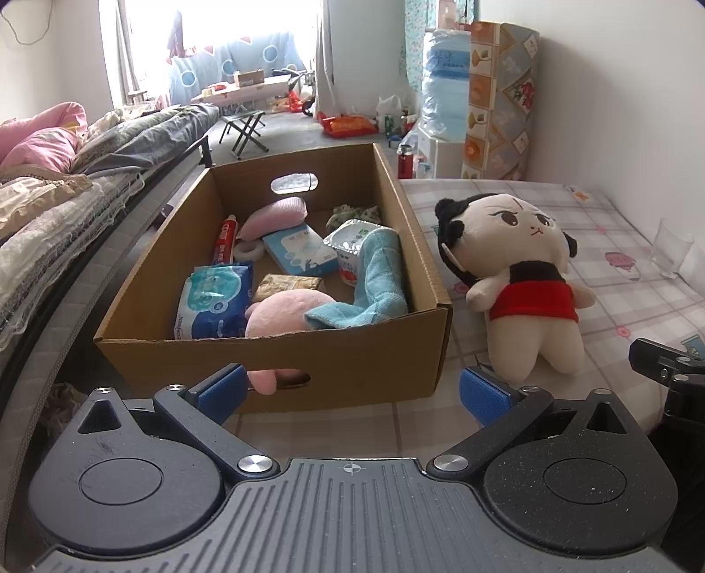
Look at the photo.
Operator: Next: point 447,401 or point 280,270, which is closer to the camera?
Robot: point 447,401
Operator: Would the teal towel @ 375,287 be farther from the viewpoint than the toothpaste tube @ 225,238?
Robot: No
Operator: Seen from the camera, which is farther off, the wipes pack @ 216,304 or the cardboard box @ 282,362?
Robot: wipes pack
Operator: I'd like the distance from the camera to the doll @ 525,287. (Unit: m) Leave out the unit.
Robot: 0.268
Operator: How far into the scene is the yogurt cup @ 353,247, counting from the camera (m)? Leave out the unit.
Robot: 0.356
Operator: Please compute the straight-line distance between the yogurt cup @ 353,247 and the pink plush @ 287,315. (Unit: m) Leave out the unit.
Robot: 0.125
